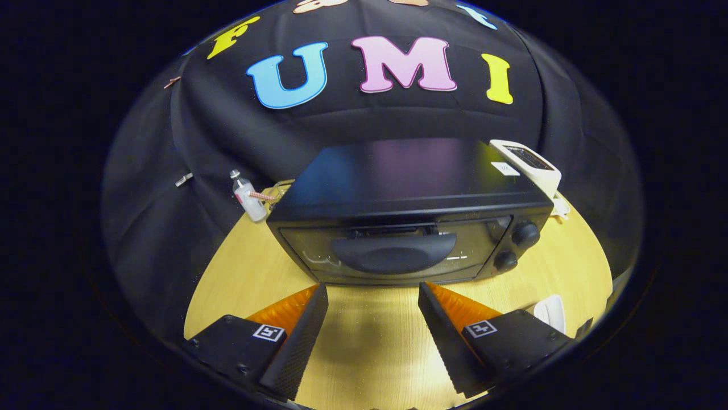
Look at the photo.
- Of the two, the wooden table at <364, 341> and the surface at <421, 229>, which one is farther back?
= wooden table at <364, 341>
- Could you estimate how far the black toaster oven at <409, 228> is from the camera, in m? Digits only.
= 0.163
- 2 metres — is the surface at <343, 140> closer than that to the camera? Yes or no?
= Yes
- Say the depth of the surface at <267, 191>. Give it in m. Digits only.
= 0.698
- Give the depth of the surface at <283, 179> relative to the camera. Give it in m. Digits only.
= 0.785
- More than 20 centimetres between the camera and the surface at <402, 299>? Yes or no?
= Yes
